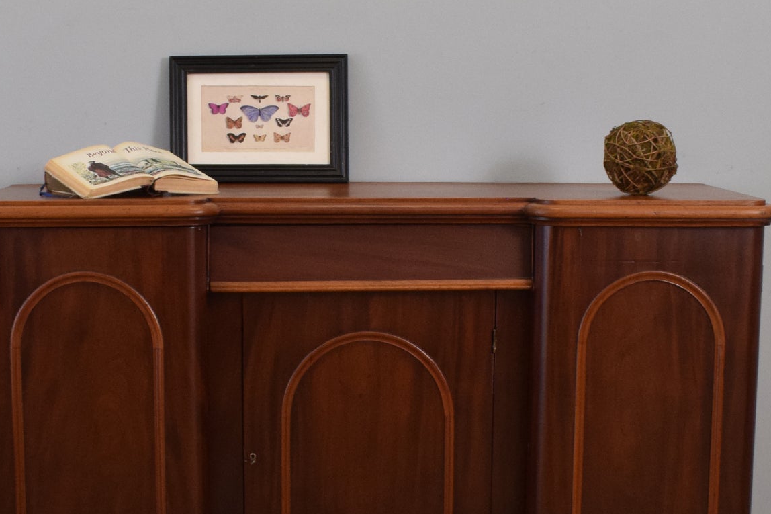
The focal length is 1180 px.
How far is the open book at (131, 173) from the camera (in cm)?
221.1
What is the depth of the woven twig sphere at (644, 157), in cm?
224.0
